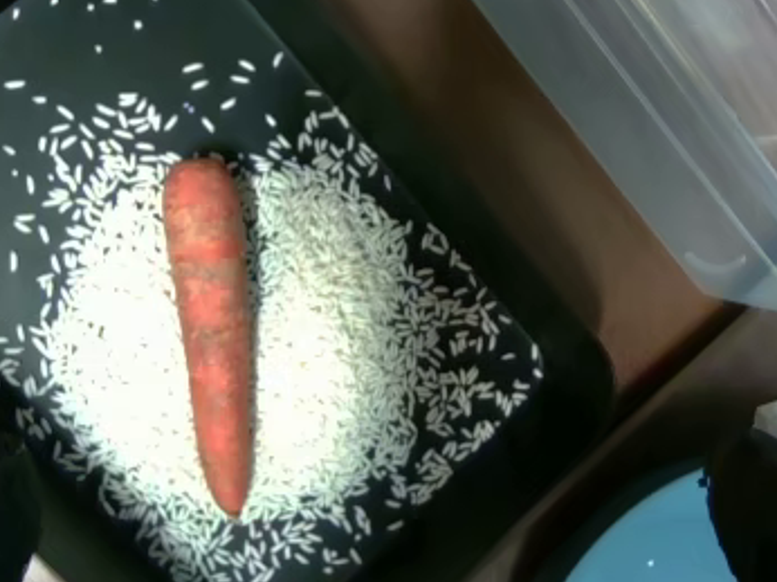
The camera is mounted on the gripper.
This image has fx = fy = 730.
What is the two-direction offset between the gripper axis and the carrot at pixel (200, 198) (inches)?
Left by 2.3 in, then down by 1.4 in
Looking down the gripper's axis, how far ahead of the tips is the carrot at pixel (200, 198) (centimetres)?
Approx. 15.9 cm
